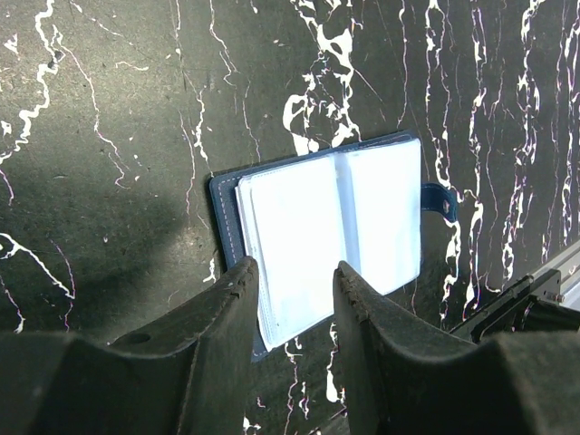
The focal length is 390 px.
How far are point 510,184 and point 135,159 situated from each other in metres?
0.358

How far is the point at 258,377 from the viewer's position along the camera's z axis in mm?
226

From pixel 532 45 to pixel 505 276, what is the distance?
0.233m

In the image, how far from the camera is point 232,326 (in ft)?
0.310

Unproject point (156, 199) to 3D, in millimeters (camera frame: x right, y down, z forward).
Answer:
(-60, -8, 178)

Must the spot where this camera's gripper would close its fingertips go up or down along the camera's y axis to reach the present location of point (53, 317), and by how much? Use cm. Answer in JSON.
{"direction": "down", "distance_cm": 2.1}

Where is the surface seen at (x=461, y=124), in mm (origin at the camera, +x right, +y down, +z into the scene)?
(141, -76, 317)

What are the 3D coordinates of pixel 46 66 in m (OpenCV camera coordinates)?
(-0.091, -0.056, 0.147)

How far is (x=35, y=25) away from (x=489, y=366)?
0.579ft

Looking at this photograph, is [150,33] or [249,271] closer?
[249,271]

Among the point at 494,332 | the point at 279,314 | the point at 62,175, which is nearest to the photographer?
the point at 62,175

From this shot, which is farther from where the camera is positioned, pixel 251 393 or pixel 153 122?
pixel 251 393

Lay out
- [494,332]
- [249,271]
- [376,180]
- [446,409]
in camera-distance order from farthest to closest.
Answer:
[494,332]
[376,180]
[249,271]
[446,409]

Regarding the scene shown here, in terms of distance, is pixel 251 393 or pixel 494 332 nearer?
pixel 251 393

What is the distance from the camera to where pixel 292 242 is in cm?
21.4

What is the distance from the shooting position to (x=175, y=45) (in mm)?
175

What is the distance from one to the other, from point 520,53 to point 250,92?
11.92 inches

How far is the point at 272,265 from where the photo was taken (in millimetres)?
208

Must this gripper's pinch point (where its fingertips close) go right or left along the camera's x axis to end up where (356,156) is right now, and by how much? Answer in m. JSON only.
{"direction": "right", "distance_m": 0.038}

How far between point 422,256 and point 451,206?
0.065 metres

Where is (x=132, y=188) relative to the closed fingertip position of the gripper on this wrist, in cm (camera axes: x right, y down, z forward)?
(-7.0, -3.2, 2.2)

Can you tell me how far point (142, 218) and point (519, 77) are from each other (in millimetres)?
369

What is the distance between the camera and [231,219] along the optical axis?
194 mm

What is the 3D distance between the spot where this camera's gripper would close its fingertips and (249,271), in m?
0.024

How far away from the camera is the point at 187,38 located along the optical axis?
17.7 cm

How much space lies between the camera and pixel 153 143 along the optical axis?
0.174 m

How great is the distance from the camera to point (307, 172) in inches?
8.47
